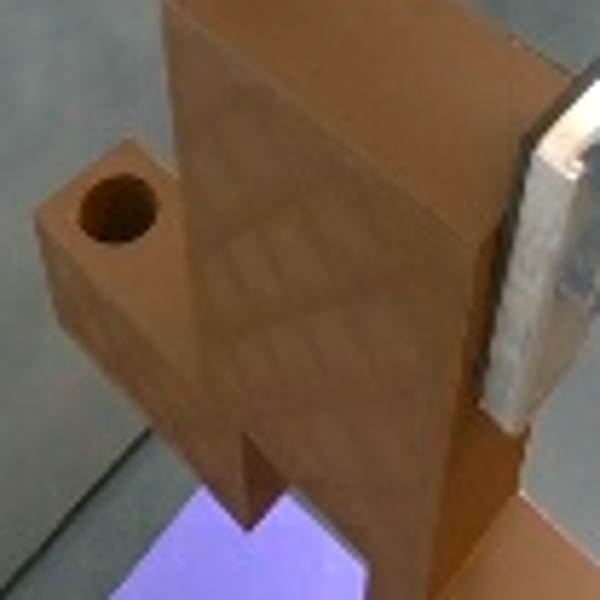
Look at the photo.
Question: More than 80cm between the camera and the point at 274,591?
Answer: no

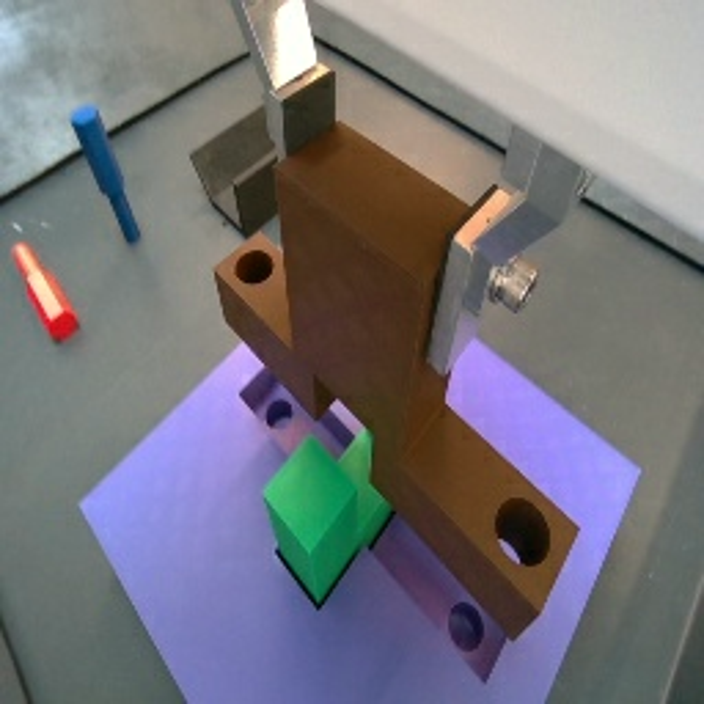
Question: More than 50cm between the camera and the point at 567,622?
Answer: no

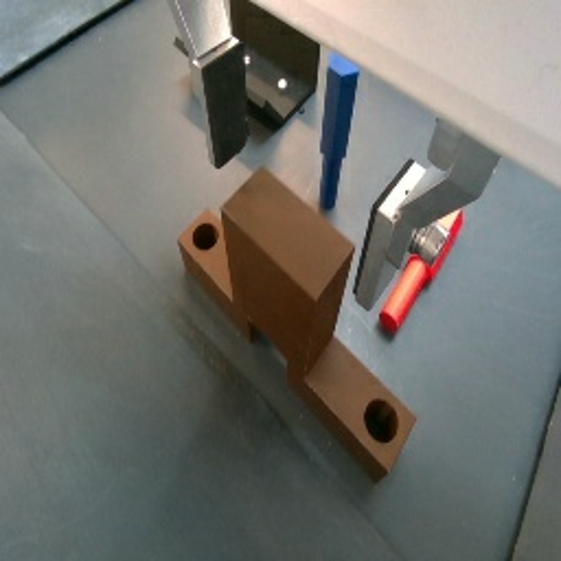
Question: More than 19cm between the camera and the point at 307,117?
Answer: yes

